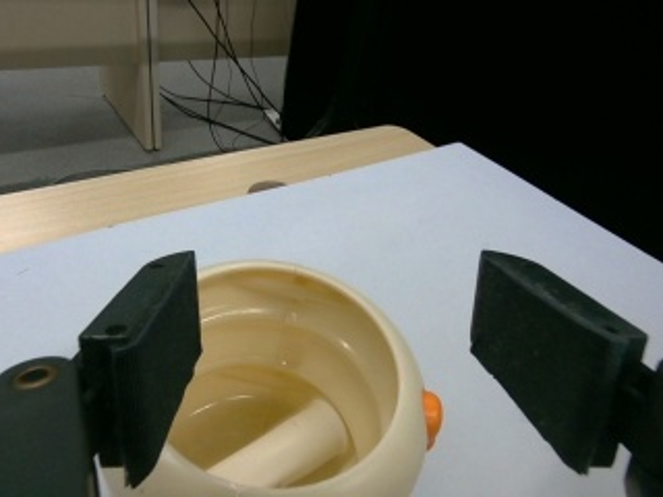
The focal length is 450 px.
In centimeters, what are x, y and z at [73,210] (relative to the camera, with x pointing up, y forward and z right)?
(3.1, 34.7, -20.8)

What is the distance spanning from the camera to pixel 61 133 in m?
1.691

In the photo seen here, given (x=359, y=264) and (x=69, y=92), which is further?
(x=69, y=92)

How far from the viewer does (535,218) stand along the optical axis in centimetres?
44.5

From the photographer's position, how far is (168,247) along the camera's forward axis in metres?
0.308

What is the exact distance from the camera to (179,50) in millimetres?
1560

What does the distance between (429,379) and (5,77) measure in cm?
245.7

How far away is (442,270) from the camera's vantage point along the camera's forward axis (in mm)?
353

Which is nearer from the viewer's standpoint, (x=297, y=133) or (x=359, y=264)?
(x=359, y=264)

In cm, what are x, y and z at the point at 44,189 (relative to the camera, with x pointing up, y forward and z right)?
(5.0, 36.0, -24.1)

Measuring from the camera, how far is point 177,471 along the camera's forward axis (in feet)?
0.283

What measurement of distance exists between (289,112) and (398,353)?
1554mm

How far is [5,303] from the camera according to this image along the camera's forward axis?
0.801 feet

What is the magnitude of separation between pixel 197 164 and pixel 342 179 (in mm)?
144

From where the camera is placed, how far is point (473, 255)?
1.234 ft

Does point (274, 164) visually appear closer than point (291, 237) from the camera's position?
No

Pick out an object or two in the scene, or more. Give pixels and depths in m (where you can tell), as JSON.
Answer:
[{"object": "cup", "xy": [328, 311], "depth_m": 0.173}, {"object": "cream cylinder", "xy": [286, 452]}]

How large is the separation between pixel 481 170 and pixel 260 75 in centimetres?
182.3
